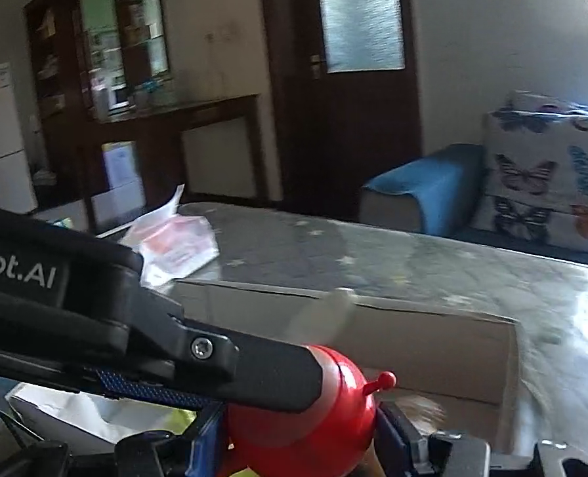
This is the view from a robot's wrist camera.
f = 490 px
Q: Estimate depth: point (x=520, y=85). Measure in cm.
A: 175.7 centimetres
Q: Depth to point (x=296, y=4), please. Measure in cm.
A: 252.1 centimetres
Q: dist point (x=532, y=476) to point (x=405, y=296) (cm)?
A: 41.3 centimetres
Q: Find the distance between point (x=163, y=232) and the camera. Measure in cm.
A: 56.9 centimetres
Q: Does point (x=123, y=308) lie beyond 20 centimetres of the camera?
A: No
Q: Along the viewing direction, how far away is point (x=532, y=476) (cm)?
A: 7.7 centimetres
